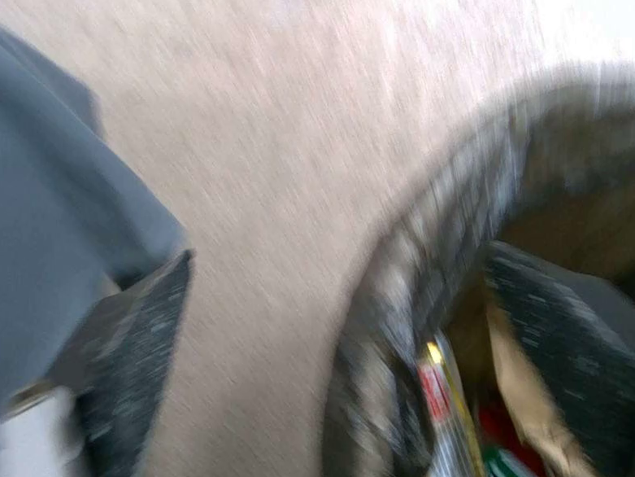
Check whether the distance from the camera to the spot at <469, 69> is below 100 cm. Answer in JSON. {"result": true}
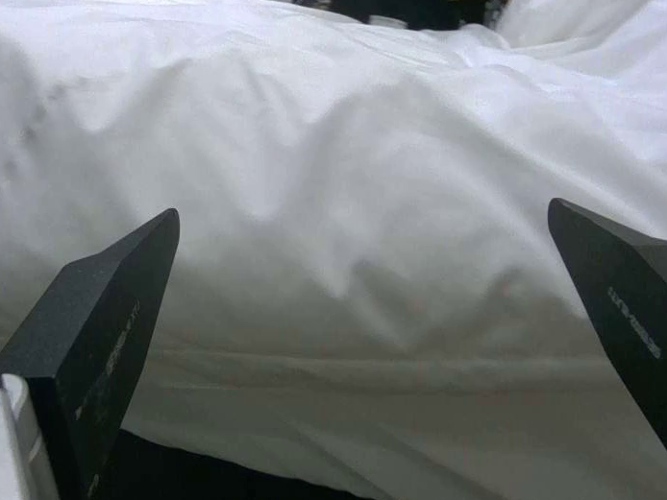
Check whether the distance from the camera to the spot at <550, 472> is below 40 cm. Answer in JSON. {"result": true}
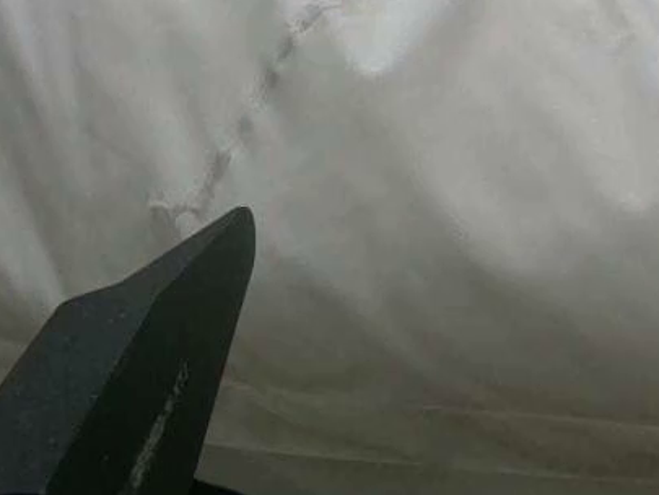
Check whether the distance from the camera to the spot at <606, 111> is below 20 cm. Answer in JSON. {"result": false}
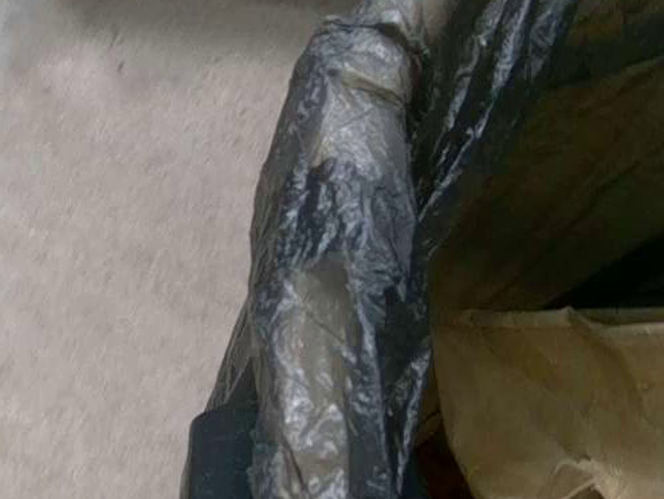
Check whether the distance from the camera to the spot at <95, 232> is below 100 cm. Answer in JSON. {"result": true}
